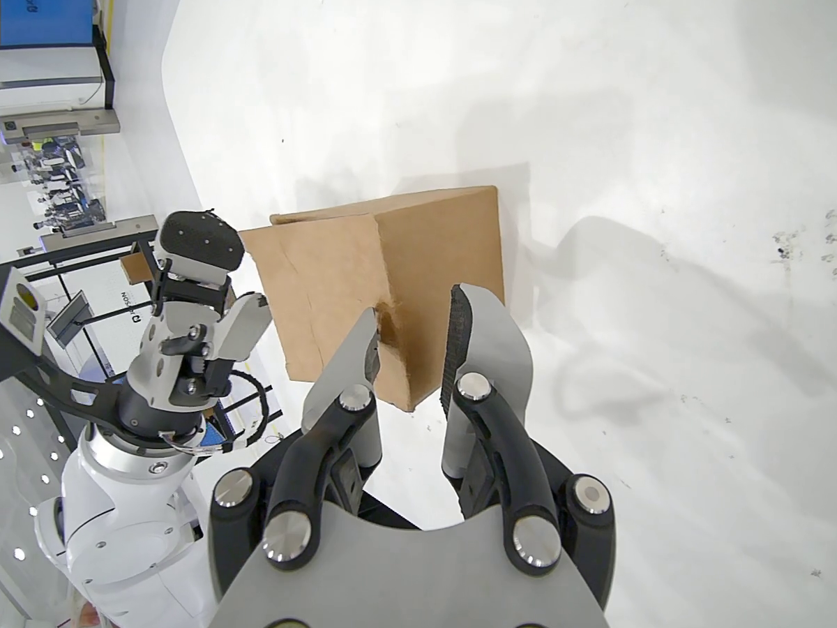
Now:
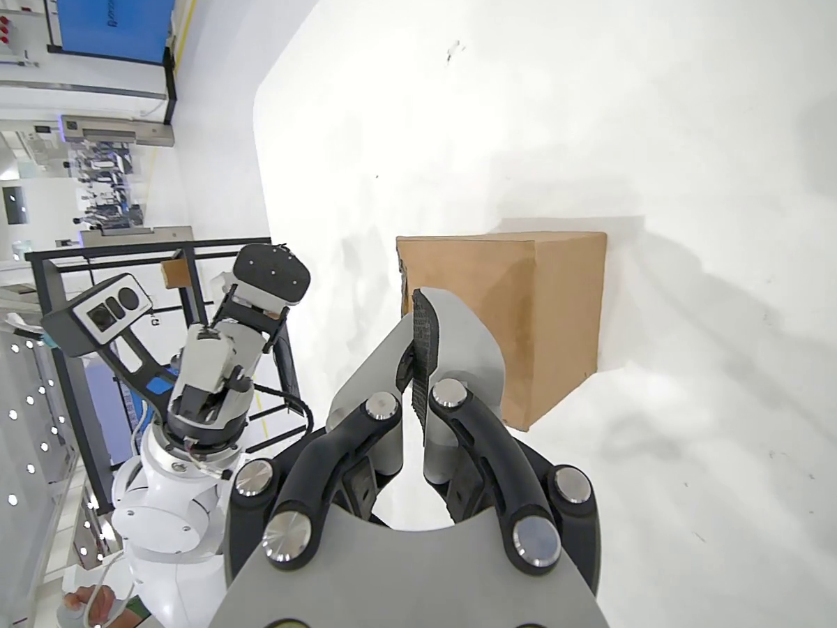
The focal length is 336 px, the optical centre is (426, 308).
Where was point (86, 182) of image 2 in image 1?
[40, 183]
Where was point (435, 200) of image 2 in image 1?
[338, 164]
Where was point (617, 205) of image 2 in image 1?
[504, 149]
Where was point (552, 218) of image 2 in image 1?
[446, 171]
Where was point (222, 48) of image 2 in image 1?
[151, 16]
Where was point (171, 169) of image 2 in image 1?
[122, 157]
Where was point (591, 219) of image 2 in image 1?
[480, 172]
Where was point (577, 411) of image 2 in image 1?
hidden
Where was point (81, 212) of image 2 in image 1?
[41, 216]
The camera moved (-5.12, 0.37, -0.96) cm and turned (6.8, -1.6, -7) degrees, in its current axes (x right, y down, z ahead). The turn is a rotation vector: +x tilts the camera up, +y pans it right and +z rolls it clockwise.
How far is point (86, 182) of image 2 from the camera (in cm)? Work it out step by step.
Match in image 1: (40, 183)
Lens distortion: too large to triangulate
Estimated depth ≈ 365.2 cm
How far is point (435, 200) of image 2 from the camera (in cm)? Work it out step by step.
Match in image 1: (338, 164)
Lens distortion: small
Without the rotation = (338, 164) rotated by (-6.8, 1.6, 7) degrees = (366, 201)
Shift in x = 366 - 435 = -69 px
Pixels from centre = 366 - 426 = -60 px
Depth = (focal length · move right - pixels from centre · move ahead) / shift = (336 · (-5.12) - (-60) · (-0.96)) / (-69) = (-1720.32 - 57.6) / (-69) = -1777.92 / (-69) = 25.8 cm
